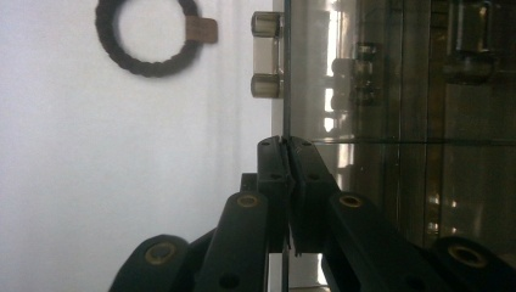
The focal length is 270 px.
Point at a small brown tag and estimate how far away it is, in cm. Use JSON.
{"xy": [201, 27], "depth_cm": 15.3}
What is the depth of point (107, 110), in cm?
15.3
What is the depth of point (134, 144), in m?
0.156
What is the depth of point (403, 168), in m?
0.164
